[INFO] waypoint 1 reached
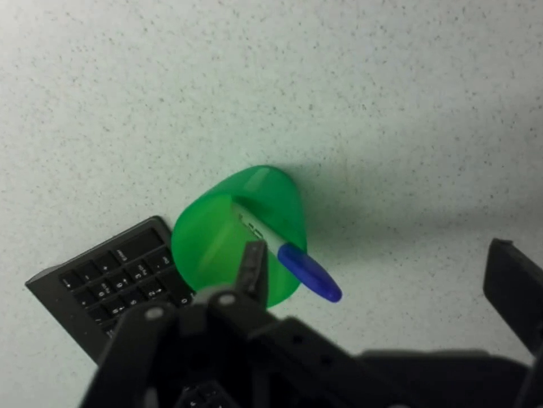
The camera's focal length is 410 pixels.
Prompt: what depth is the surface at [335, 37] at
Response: 253 mm

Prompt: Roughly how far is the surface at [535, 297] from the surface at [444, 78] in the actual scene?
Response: 169 mm

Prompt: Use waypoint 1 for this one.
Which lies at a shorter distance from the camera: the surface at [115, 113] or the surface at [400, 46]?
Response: the surface at [400, 46]

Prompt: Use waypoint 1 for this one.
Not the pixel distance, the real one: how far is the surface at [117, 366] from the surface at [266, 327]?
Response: 33 mm

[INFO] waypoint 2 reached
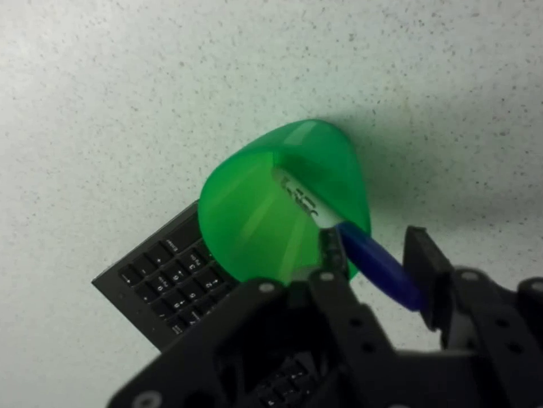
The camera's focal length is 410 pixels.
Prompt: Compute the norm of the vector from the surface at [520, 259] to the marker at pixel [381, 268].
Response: 136 mm

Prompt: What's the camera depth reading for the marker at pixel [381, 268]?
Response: 156 mm

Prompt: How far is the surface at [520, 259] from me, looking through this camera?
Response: 241 mm

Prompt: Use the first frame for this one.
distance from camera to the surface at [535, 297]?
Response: 123 mm

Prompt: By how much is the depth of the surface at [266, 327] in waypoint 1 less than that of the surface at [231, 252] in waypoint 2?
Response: 124 mm

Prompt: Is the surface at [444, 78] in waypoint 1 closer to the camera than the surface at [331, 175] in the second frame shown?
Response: no

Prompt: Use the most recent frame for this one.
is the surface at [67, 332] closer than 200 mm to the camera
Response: no

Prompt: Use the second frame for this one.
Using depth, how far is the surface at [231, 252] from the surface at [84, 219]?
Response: 187 mm

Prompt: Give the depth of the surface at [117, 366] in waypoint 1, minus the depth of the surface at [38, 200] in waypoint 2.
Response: -268 mm

